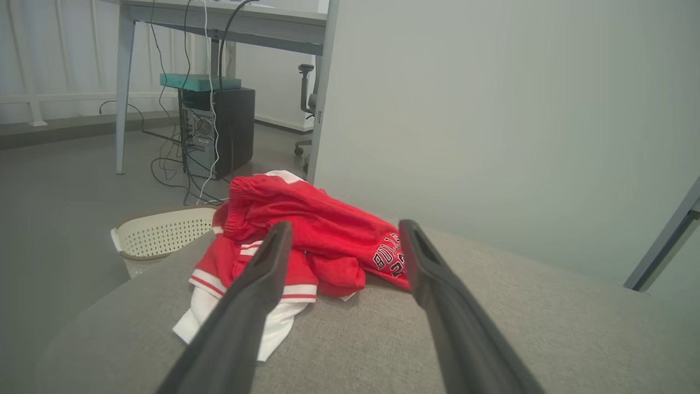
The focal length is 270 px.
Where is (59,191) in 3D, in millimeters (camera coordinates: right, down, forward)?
(-1302, -78, 1152)

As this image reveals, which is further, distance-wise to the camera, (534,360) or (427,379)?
(534,360)

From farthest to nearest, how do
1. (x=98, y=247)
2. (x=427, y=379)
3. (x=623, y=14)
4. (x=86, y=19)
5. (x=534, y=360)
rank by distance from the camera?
(x=86, y=19) → (x=98, y=247) → (x=623, y=14) → (x=534, y=360) → (x=427, y=379)

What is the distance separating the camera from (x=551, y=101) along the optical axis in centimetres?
62.1

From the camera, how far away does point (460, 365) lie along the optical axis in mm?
57

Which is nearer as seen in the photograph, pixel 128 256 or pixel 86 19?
pixel 128 256

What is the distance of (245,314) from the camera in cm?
6.7

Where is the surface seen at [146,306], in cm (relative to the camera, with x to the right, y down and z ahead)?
(-20.8, 10.0, 27.1)

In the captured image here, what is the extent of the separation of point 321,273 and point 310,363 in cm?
8.6

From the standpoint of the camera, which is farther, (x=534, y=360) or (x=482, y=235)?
(x=482, y=235)

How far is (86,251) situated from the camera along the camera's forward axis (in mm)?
872

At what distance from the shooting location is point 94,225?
1.00 metres

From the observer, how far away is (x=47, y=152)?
1.47 meters

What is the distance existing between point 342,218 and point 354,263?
55 mm

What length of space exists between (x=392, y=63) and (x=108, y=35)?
229.1 cm

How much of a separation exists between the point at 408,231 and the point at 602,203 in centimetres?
84.0

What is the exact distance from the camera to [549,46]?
1.918 ft

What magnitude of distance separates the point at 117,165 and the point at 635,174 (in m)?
2.03

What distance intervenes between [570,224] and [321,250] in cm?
73.7

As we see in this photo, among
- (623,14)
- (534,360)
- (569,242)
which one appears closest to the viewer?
(534,360)

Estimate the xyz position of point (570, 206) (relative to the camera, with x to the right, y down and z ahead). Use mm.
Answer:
(575, -8, 685)

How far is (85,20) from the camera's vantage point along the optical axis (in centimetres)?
163.7

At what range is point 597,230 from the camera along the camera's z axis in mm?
684
